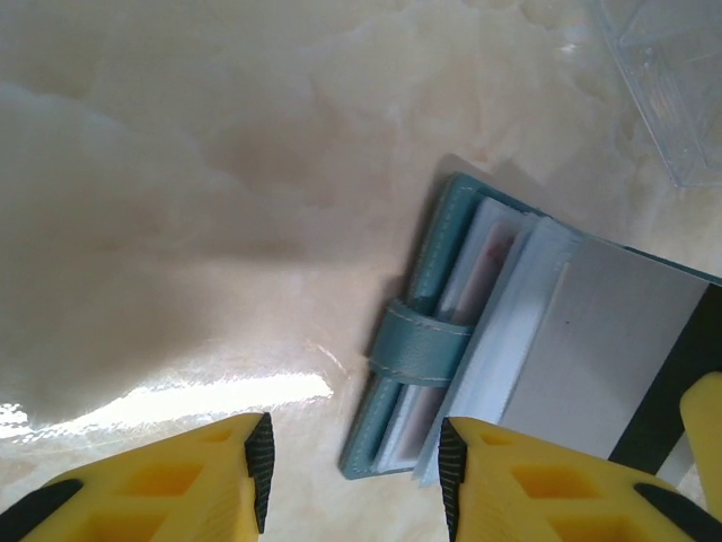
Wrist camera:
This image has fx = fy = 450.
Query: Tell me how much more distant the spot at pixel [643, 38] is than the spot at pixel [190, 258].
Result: approximately 66 mm
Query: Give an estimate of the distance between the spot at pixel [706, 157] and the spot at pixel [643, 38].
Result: approximately 95 mm
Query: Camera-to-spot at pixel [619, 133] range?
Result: approximately 177 mm
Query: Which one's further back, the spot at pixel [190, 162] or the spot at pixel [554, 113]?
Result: the spot at pixel [554, 113]
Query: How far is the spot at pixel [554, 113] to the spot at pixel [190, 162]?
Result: approximately 124 mm
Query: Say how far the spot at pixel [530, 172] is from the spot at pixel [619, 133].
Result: approximately 55 mm
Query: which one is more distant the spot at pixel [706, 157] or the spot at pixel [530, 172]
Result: the spot at pixel [706, 157]
